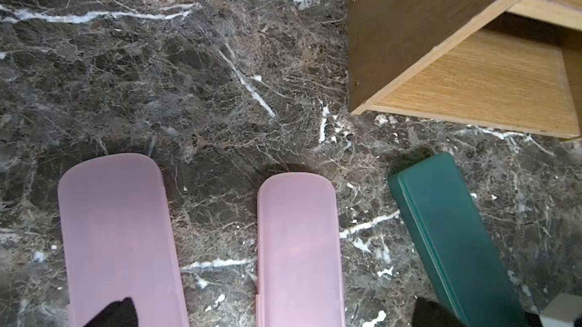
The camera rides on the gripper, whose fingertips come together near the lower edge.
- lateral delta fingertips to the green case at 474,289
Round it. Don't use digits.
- Right: eighteen centimetres.
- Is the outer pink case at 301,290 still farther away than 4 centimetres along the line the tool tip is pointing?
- Yes.
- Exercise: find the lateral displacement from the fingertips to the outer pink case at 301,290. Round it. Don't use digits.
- Right: two centimetres.
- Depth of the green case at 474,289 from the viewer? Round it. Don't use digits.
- Twenty-six centimetres.
